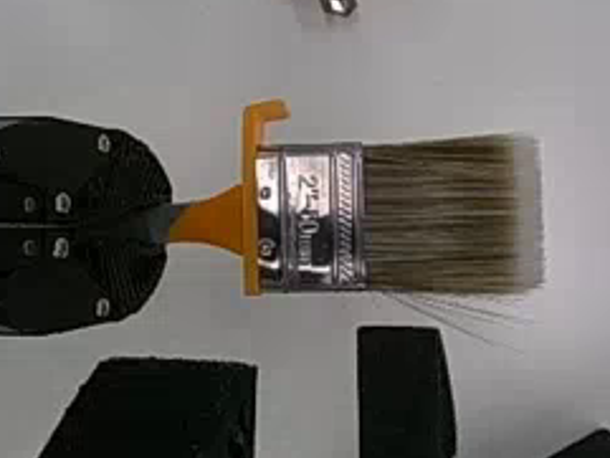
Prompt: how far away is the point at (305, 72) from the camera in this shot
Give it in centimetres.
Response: Approximately 31.1 cm.

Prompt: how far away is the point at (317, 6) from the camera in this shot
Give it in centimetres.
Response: Approximately 30.4 cm.

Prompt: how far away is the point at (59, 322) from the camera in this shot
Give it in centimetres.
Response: Approximately 14.5 cm.

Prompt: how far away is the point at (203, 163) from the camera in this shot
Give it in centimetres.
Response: Approximately 30.7 cm.

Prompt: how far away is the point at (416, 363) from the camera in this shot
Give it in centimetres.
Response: Approximately 16.5 cm.

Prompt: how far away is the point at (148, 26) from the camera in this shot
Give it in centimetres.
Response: Approximately 28.0 cm.

